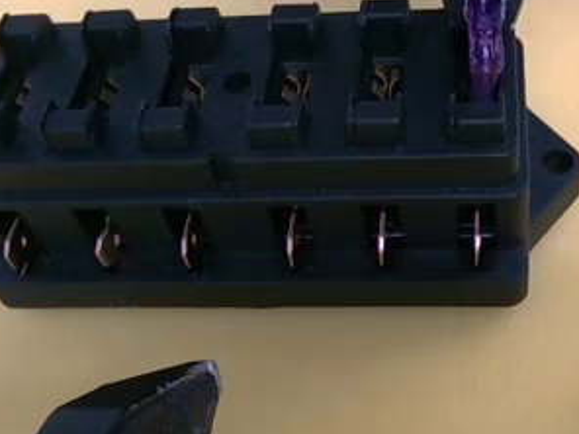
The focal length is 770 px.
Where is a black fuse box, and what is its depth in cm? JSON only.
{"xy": [300, 153], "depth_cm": 11.5}
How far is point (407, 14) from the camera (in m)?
0.12
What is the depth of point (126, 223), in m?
0.13
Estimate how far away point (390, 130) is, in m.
0.11
